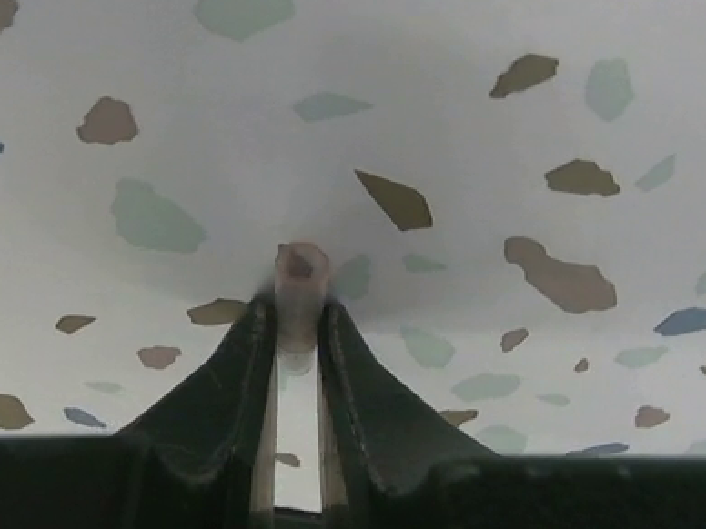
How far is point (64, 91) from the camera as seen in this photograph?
10.7 cm

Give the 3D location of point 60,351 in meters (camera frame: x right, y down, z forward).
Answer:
(-0.067, 0.020, 0.160)

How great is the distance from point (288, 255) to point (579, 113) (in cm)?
5.7

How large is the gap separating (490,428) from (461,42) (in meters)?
0.114

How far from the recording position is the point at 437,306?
149mm

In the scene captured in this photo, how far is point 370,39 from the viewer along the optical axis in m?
0.102

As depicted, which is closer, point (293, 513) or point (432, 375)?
point (432, 375)

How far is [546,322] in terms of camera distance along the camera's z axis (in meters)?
0.154

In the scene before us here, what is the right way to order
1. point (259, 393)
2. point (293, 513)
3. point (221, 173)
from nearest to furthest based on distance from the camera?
point (259, 393) < point (221, 173) < point (293, 513)

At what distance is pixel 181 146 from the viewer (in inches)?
4.56

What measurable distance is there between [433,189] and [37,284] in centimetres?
8.2

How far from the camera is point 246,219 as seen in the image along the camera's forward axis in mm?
129

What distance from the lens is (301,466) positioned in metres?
0.204

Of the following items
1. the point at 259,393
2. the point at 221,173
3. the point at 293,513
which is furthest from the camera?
the point at 293,513

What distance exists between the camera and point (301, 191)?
0.407 ft

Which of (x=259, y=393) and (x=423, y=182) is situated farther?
(x=423, y=182)

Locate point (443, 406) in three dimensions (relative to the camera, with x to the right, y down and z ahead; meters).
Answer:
(0.022, 0.035, 0.179)

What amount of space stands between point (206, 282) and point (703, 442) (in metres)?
0.139

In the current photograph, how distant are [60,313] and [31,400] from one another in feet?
0.133

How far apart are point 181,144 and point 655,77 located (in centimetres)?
7.4

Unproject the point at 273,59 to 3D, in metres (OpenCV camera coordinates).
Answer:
(-0.012, -0.030, 0.104)

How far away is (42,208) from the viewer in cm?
12.6

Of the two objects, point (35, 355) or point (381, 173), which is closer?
point (381, 173)
